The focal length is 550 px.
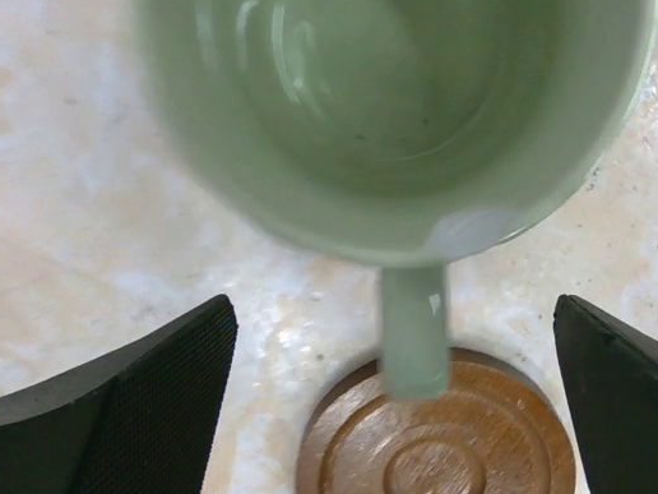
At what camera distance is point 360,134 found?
0.182 metres

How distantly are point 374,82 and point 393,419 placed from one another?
0.402 feet

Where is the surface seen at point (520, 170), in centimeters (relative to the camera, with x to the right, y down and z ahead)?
(3.7, -1.5, 10.3)

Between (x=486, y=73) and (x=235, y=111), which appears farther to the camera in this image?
(x=486, y=73)

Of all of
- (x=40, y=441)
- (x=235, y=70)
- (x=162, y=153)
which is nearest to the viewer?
(x=40, y=441)

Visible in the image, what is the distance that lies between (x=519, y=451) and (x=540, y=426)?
0.043ft

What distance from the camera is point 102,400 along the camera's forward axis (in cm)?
8.6

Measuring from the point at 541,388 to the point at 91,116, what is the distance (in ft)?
0.627

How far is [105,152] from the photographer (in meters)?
0.198

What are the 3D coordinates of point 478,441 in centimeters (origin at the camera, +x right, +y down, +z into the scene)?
(5.8, 7.5, 20.8)

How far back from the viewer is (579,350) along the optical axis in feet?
0.406

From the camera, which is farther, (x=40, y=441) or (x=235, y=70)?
(x=235, y=70)

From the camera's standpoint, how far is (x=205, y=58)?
0.106 meters

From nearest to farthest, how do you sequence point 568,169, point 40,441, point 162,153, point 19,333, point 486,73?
point 40,441
point 568,169
point 486,73
point 162,153
point 19,333

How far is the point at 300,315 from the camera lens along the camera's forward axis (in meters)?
0.208

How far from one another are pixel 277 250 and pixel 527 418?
0.368 feet

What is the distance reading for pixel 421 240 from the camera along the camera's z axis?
0.323 ft

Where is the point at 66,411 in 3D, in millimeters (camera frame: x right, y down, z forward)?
(-35, 22, 79)

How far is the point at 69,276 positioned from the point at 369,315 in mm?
110

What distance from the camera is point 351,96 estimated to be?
0.595 feet

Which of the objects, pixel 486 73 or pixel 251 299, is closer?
pixel 486 73

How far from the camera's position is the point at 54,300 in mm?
214

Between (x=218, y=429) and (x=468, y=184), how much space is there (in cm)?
15.8
